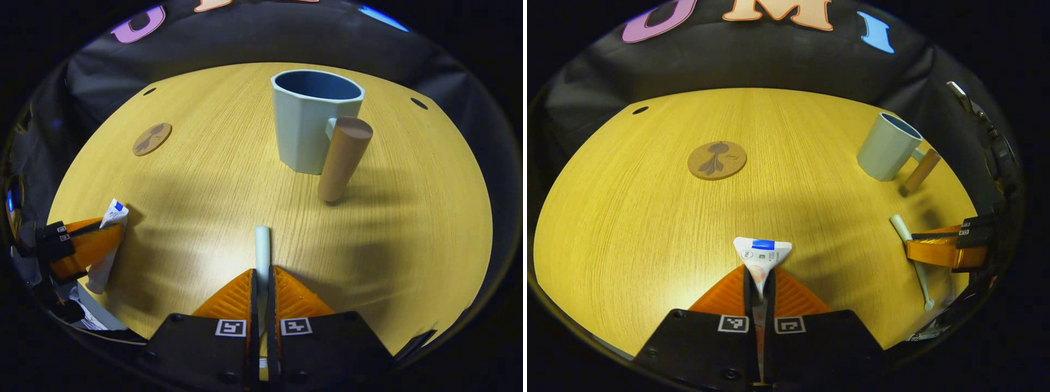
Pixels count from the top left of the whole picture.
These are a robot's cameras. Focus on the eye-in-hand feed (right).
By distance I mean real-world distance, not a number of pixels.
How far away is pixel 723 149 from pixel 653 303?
0.227 metres

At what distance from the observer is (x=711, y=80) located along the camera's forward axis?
0.411 m

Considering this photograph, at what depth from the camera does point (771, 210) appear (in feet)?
0.582

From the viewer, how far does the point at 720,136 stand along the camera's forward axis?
0.815 feet

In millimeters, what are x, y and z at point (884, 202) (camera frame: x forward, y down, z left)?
(215, 9, -134)

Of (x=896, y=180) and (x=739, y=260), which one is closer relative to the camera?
(x=739, y=260)

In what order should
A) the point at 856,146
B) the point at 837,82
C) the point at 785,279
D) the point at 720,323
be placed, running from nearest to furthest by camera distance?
the point at 720,323 < the point at 785,279 < the point at 856,146 < the point at 837,82

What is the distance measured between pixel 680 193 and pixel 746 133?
6.09 inches

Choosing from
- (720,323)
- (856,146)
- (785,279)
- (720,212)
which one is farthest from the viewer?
(856,146)

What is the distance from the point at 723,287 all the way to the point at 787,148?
0.216 meters

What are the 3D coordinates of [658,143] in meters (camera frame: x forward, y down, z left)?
(0.220, -0.103, 0.213)

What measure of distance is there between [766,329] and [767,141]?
0.841ft

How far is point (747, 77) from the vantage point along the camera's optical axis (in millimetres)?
445

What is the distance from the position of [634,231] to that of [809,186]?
8.26 inches

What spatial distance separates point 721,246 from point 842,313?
119mm

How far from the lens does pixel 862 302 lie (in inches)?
5.04

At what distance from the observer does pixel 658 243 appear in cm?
12.9

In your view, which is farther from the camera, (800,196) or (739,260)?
(800,196)

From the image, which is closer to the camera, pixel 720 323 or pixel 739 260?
pixel 720 323

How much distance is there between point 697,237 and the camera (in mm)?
143

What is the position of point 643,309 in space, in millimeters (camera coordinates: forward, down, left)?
(81, 120, 125)

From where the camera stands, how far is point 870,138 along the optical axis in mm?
218

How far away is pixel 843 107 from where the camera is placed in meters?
0.430
